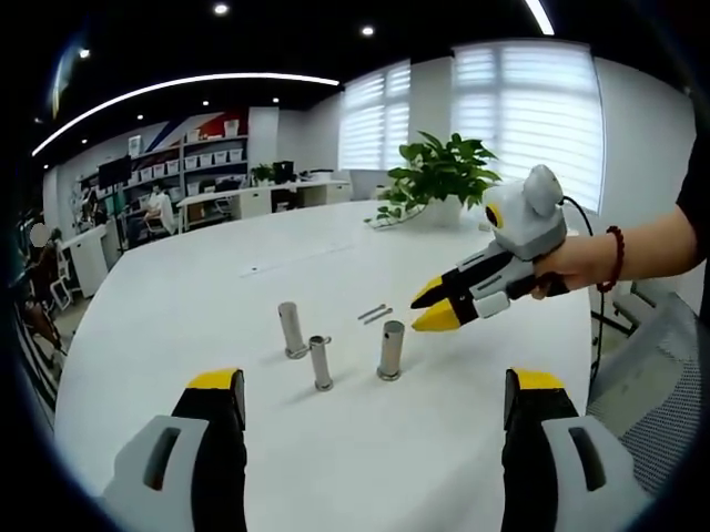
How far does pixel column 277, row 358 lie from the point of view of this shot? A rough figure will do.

24 centimeters

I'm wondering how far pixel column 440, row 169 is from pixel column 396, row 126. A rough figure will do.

310 centimeters

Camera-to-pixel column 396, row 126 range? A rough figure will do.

316 centimeters

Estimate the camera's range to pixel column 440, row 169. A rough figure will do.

71 centimeters

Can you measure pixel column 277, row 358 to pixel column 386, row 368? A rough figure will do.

12 centimeters

